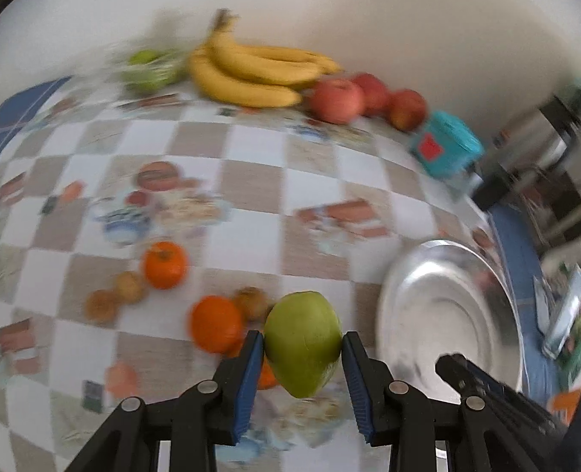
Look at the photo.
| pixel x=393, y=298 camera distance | 22.8 cm |
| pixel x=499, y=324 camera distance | 24.3 cm |
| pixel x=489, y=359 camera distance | 22.7 cm |
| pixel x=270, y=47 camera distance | 31.5 cm |
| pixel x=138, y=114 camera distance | 27.7 cm |
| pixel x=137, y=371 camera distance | 15.2 cm |
